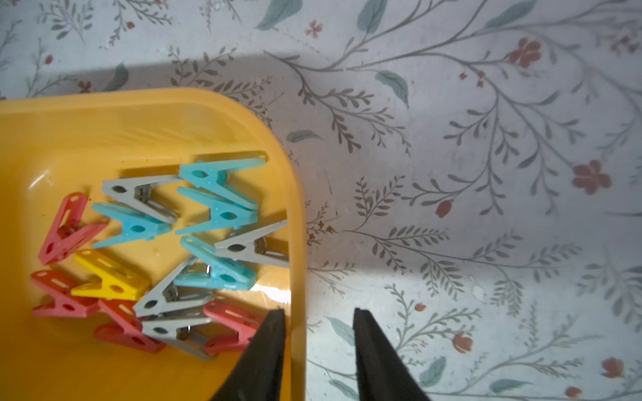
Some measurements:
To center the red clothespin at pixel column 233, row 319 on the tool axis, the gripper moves 5.7 centimetres left and 4.6 centimetres down.
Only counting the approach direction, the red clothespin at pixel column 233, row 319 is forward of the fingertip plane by 3.5 centimetres.
